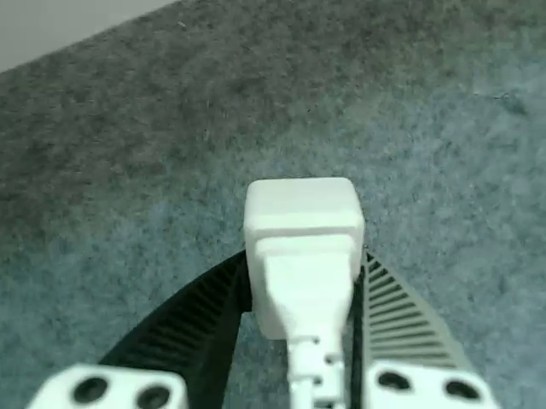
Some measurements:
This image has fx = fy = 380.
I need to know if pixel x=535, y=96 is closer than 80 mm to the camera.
No.

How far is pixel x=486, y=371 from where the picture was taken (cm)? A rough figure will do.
14 cm.

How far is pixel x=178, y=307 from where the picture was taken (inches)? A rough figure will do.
4 in.

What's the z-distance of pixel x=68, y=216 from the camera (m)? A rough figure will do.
0.18 m.

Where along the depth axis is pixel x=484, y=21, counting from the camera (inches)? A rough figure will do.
7 in.

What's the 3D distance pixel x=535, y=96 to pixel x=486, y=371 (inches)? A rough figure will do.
5 in.

